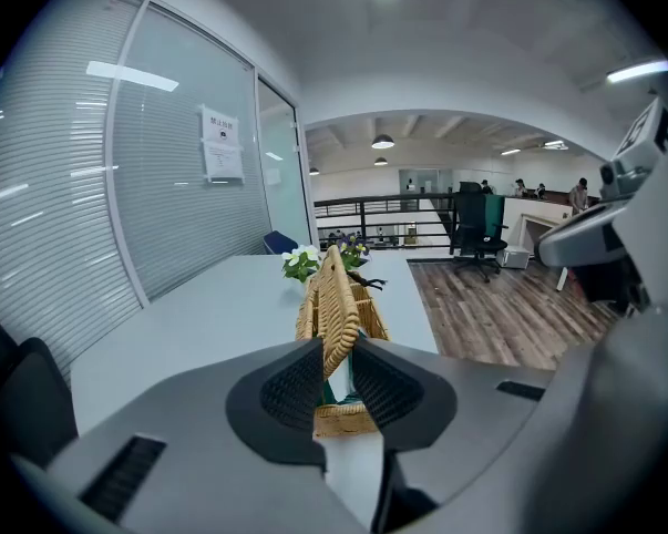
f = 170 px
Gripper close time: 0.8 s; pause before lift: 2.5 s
How far into the scene is the point at (x=336, y=298), counting from the camera?
=> around 13 cm
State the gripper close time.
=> The gripper close time is 0.8 s.
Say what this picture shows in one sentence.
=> A gripper is positioned around a wicker basket on a white table in an open office.
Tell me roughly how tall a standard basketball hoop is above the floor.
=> A standard basketball hoop is about 3.05 metres (10 feet) above the floor.
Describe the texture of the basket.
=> Woven wicker
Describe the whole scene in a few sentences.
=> A gripper with dark, textured jaws reaches toward a woven basket on a white table, with small flowers just behind it. On the left is a glass partition with blinds and a paper notice, and on the right a black office chair stands on a wood-look floor. Beyond a dark railing, a few people can be seen in a large open office with hanging lamps.
